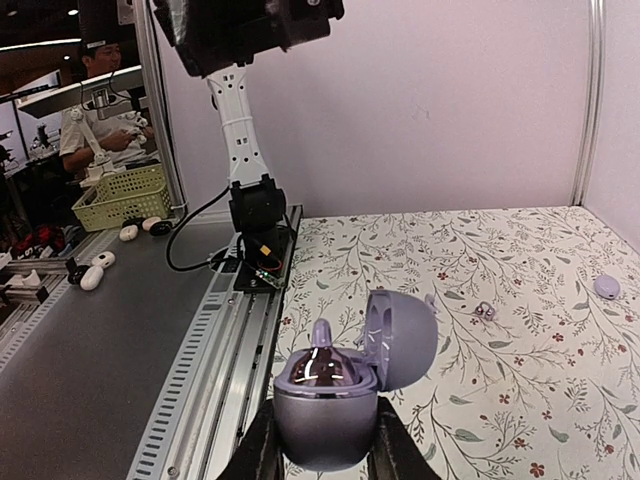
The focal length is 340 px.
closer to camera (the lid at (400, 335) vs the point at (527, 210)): The lid at (400, 335).
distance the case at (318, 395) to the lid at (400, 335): 2.7 cm.
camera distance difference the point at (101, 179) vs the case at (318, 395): 83.4 cm.
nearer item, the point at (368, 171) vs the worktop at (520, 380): The worktop at (520, 380).
